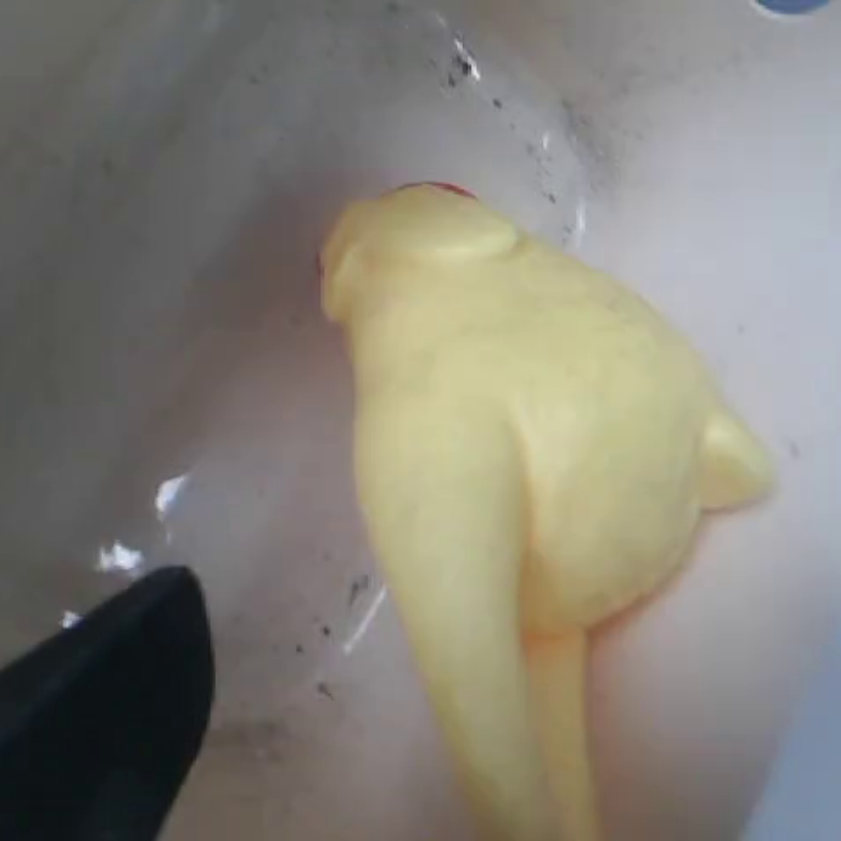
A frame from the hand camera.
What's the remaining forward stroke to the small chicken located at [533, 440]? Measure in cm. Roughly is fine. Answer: 6 cm
